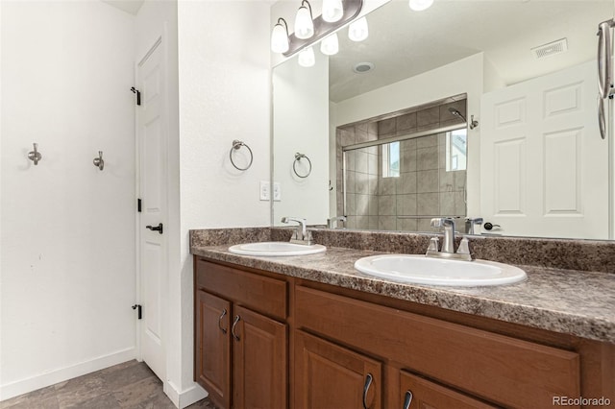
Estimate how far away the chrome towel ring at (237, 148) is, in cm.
181.1
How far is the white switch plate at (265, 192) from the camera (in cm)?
197.2
